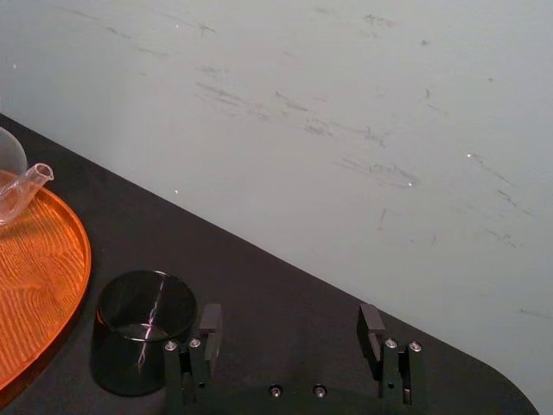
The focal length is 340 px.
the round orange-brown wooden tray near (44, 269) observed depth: 0.29 m.
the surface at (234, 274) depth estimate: 0.38 m.
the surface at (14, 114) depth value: 0.51 m.
